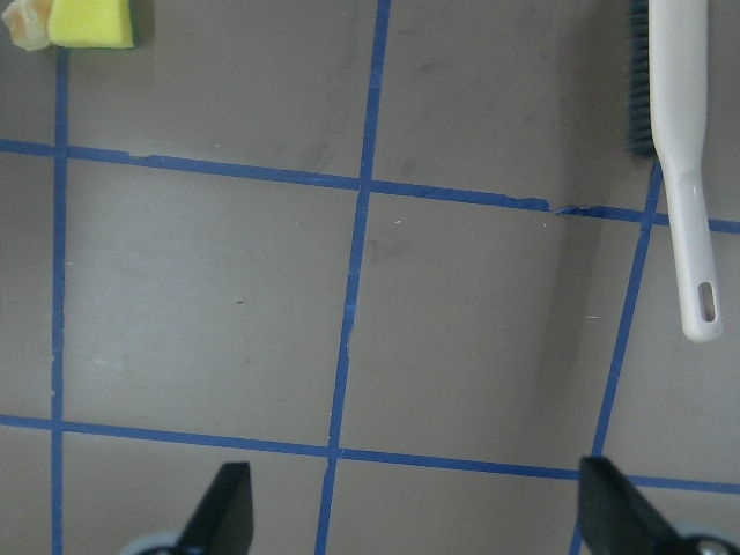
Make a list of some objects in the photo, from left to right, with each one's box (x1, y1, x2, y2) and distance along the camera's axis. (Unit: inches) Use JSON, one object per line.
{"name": "yellow sponge", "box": [49, 0, 134, 49], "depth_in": 15.2}
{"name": "white brush", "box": [630, 0, 723, 342], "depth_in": 14.8}

